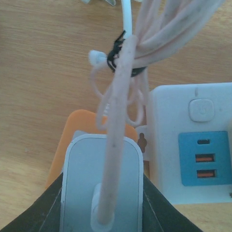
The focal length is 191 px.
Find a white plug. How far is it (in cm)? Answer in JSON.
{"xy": [102, 169], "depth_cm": 7.2}
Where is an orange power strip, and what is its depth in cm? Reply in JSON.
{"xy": [56, 159], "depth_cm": 12.3}
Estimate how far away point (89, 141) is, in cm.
7.1
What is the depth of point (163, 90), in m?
0.127
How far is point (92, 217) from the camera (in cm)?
7.2
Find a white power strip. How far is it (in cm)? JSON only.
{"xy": [189, 140], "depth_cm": 12.2}
